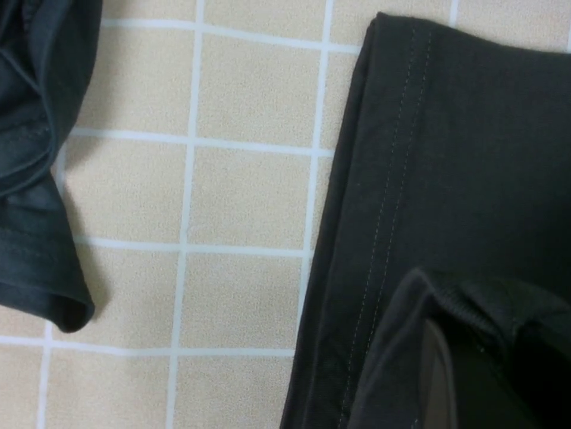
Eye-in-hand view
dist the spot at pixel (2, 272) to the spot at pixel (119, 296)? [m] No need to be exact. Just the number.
0.04
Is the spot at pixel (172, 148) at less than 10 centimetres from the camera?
nope
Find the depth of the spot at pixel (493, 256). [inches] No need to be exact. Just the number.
8
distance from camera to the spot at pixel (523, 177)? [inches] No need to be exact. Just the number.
8
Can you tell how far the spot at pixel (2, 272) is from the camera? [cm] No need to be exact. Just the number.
18
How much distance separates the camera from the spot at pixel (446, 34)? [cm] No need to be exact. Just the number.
20
